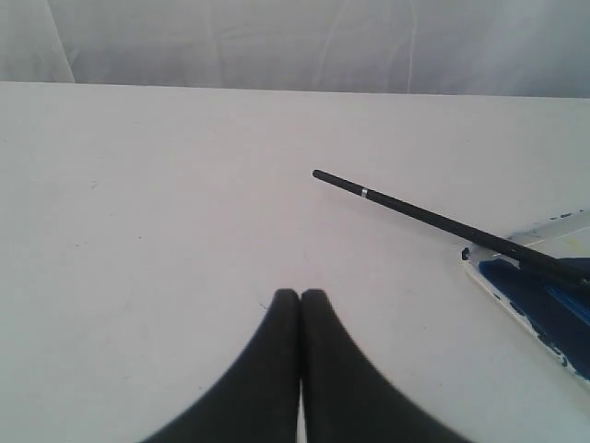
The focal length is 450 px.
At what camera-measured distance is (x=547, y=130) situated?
0.602 meters

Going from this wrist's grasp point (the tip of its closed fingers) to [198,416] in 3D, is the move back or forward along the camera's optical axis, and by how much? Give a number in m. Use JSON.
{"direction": "back", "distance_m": 0.054}

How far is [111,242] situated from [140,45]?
0.482 m

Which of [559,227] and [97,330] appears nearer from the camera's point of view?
[97,330]

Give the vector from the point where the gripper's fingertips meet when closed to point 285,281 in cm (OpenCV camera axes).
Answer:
(-0.9, 3.3, 24.4)

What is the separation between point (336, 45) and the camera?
74.8cm

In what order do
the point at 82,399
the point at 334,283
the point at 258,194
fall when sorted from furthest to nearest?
the point at 258,194 → the point at 334,283 → the point at 82,399

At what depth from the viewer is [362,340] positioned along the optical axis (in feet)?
1.035

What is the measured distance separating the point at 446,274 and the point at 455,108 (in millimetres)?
371

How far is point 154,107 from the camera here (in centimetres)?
67.6

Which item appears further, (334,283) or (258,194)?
(258,194)

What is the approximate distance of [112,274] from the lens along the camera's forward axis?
37.4cm

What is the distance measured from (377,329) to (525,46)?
60.4cm

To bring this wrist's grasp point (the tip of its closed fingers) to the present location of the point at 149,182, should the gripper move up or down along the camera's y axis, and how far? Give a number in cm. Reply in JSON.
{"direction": "up", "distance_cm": 5.2}

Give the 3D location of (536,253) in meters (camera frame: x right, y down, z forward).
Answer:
(0.198, 0.043, 0.375)

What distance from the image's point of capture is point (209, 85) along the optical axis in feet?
2.640

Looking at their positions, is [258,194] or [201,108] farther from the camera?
[201,108]

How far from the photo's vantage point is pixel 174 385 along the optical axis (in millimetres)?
287

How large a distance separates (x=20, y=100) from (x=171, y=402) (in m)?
0.614

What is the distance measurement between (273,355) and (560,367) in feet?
0.947

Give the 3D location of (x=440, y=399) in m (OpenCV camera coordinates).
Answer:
(0.089, 0.120, 0.279)

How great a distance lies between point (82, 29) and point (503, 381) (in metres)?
0.789

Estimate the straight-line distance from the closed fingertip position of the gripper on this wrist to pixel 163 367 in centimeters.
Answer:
21.2

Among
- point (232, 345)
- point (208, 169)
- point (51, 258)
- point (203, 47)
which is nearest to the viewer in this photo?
point (232, 345)

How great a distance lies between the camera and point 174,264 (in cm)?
38.3

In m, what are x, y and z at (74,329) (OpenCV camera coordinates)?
(-0.156, 0.092, 0.326)

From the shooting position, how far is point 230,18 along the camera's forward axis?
0.739 meters
